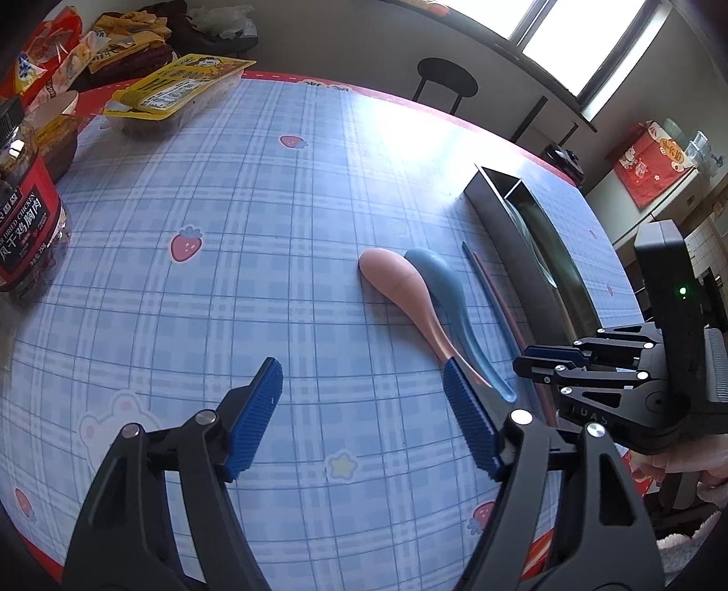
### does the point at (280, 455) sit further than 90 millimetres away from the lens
yes

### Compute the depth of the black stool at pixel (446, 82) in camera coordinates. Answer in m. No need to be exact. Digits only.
0.81

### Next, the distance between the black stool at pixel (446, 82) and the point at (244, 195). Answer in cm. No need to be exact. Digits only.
103

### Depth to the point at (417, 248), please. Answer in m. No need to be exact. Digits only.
0.22

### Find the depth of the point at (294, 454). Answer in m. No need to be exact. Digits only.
0.13

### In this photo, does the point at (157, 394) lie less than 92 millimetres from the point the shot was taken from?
no

